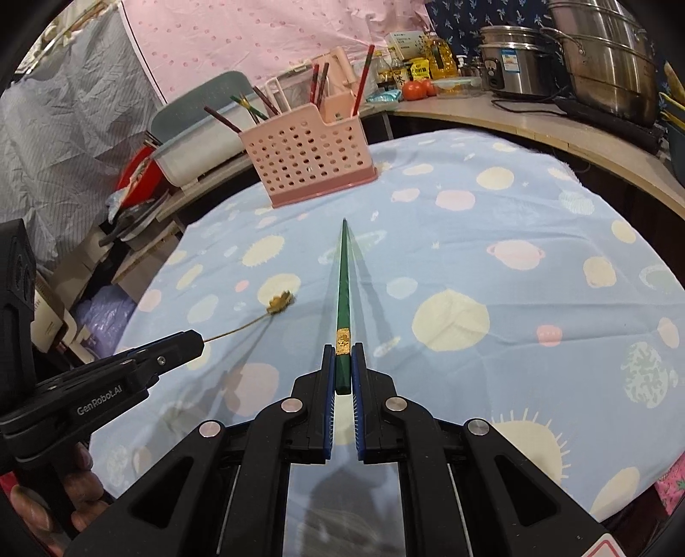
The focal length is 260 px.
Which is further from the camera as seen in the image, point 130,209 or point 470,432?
point 130,209

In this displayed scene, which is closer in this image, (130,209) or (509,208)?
(509,208)

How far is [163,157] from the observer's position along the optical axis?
60.1 centimetres

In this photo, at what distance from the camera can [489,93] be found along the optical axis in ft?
2.19

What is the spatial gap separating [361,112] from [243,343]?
0.72 meters

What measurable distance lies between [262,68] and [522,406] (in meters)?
1.19

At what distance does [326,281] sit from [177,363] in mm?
148

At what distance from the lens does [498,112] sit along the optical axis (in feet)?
1.44

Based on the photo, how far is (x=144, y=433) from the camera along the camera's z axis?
0.560 ft

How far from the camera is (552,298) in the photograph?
0.15 metres

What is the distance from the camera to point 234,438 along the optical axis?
6.7cm

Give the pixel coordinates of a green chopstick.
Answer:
(343, 291)

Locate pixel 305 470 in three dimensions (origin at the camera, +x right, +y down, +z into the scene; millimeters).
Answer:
(-23, 105, 126)

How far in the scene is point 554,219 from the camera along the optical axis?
7.87 inches

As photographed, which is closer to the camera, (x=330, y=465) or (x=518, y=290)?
(x=330, y=465)

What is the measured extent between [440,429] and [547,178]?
1.171 feet

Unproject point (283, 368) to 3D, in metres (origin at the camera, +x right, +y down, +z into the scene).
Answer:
(-0.045, 0.059, 0.187)

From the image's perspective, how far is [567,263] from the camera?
0.532ft
